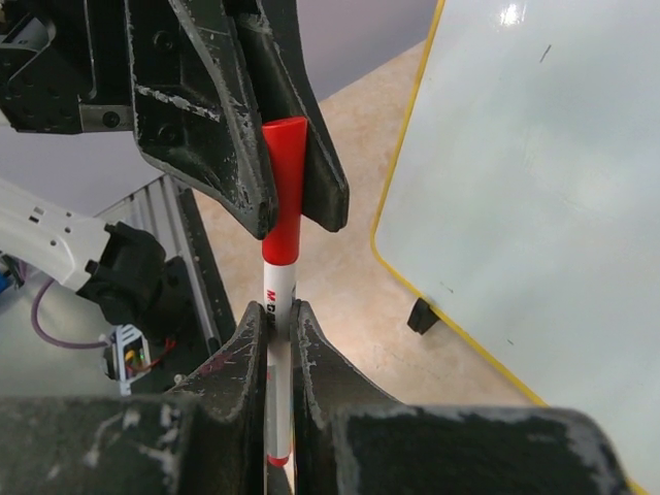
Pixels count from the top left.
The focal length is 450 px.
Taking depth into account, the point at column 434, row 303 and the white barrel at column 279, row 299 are 12 in apart.
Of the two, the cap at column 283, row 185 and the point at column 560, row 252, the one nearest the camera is the cap at column 283, row 185.
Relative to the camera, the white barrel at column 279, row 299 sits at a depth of 5 in.
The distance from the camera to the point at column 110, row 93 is 6 in.
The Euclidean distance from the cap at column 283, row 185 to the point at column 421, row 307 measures 12 in.
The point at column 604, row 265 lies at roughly 11 in from the camera.
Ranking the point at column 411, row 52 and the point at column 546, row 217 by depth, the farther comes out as the point at column 411, row 52.
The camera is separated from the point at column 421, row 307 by 16 in.
